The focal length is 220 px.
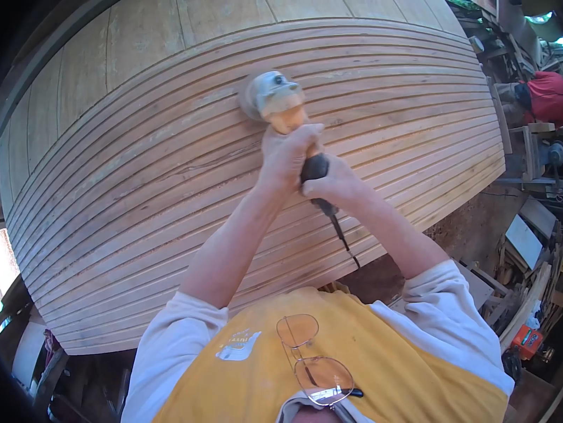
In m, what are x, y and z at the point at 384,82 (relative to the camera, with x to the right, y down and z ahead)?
(0.243, -0.316, 0.416)

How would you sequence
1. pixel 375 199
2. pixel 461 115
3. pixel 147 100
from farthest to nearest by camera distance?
pixel 461 115, pixel 147 100, pixel 375 199

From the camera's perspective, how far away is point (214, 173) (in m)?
0.402

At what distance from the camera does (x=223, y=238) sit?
1.013 ft

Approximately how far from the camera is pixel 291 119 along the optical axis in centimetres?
31.2

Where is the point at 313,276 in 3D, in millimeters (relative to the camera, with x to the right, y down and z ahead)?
(69, 146, 464)

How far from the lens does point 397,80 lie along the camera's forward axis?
1.371 feet

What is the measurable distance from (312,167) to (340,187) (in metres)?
0.055

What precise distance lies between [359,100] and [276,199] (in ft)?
1.020

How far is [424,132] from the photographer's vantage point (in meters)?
0.450

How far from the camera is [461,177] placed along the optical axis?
19.40 inches

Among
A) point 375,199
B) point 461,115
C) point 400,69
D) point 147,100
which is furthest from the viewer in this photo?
point 461,115

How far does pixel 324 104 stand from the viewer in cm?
40.9

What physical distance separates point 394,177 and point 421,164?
3.93 inches

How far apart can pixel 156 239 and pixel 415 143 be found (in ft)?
2.133

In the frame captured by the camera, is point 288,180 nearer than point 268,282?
Yes

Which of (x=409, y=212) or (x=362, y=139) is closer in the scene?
(x=362, y=139)

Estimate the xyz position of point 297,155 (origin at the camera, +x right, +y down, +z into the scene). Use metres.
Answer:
(0.022, -0.079, 0.299)

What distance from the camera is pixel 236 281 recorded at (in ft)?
1.075

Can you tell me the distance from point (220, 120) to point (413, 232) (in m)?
0.393

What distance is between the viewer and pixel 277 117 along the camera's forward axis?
0.313m

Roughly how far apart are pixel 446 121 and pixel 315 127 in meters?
0.468

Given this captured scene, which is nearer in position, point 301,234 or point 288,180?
point 288,180
